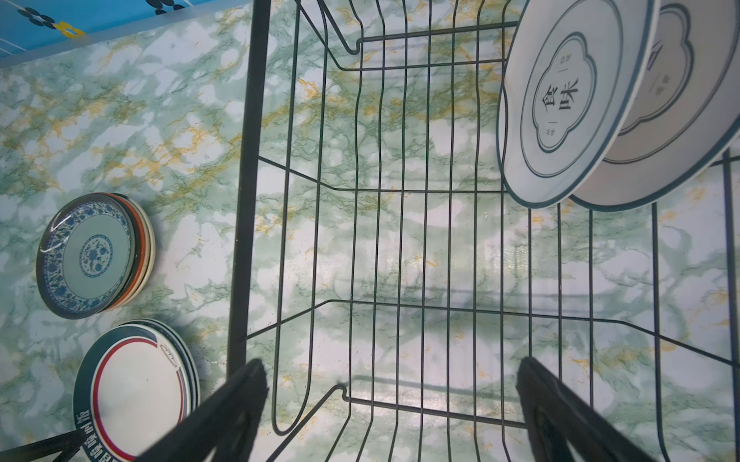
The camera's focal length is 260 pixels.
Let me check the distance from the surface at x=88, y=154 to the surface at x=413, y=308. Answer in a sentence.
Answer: As the crow flies, the surface at x=88, y=154 to the surface at x=413, y=308 is 51.8 cm.
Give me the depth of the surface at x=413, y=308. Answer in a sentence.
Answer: Seen from the camera, the surface at x=413, y=308 lies at a depth of 29.1 cm.
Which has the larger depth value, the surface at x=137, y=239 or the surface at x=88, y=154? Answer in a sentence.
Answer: In this photo, of the surface at x=137, y=239 and the surface at x=88, y=154, the more distant one is the surface at x=88, y=154.
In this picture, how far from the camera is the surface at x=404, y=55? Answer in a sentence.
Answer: The surface at x=404, y=55 is at a depth of 31.2 cm.
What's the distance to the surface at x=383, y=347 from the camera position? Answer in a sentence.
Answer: From the lens, the surface at x=383, y=347 is about 29.2 cm away.
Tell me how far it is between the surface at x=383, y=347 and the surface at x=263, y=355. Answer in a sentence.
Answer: The distance separating the surface at x=383, y=347 and the surface at x=263, y=355 is roughly 15.1 cm.
